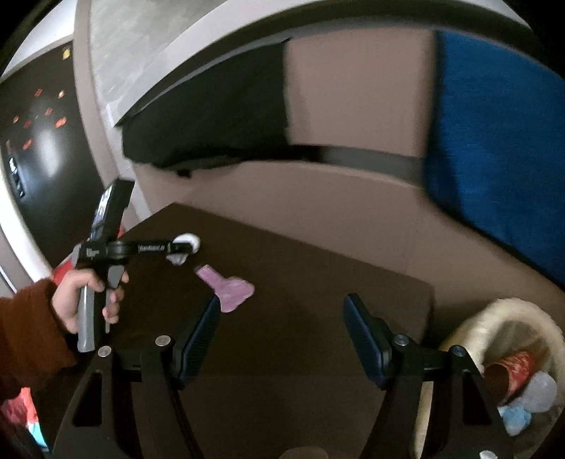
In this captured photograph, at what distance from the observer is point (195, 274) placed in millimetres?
291

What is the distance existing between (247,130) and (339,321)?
0.818 ft

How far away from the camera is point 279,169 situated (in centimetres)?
27.9

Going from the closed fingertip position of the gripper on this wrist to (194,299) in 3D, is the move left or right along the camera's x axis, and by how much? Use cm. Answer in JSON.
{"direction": "left", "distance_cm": 11.1}

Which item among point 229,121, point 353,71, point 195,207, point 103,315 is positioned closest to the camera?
point 353,71

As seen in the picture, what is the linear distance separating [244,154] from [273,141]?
0.215 ft

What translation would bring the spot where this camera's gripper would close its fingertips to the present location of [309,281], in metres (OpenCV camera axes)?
(0.034, 0.014, 0.130)

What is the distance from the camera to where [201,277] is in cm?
28.5

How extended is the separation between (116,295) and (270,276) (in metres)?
0.202

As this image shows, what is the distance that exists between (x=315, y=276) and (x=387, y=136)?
18.1 centimetres

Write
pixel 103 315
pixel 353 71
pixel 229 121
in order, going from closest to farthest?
1. pixel 353 71
2. pixel 103 315
3. pixel 229 121

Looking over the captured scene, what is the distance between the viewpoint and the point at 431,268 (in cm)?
21.3

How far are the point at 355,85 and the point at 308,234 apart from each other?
0.209m

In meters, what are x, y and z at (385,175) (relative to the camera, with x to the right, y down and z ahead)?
(0.110, -0.067, 0.203)

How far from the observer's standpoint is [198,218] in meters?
0.426

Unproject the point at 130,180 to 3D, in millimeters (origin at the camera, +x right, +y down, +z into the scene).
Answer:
(-184, -72, 212)

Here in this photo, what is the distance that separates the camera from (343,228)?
0.269m

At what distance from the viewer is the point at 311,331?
204 millimetres

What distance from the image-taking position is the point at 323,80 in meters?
0.172

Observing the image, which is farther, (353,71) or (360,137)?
(360,137)

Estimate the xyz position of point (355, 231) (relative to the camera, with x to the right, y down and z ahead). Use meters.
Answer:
(0.092, -0.010, 0.260)

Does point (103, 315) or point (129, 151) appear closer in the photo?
point (103, 315)

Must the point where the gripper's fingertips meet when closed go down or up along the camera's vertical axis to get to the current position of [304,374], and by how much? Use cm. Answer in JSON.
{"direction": "down", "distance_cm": 8.5}

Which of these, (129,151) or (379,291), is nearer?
(379,291)

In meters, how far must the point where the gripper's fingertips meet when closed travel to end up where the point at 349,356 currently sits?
0.106

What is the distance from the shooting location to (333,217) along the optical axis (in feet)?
0.885

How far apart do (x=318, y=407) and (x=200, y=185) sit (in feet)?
1.431
